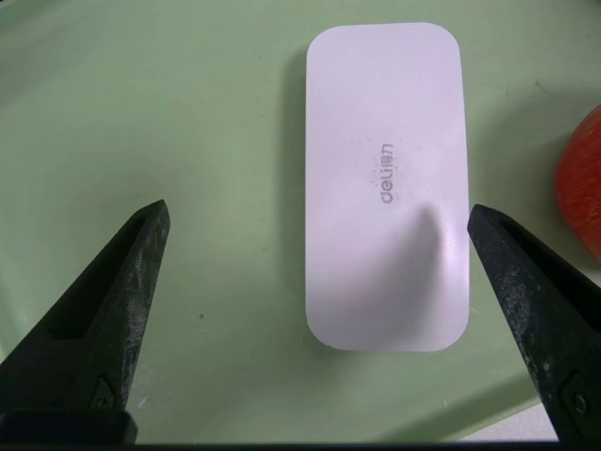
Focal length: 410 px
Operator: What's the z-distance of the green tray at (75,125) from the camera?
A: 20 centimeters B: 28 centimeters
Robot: A
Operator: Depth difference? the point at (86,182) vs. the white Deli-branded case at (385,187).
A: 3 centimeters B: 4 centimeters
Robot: B
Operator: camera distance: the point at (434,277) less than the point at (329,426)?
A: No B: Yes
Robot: B
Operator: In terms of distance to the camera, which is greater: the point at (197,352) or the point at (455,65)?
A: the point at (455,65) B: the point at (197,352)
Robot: B
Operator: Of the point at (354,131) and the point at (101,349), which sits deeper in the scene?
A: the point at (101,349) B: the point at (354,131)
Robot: B
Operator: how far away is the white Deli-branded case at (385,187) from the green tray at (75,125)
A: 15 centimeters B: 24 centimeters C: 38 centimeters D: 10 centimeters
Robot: A
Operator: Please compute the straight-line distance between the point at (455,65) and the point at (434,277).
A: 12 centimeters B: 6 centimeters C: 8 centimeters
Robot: C
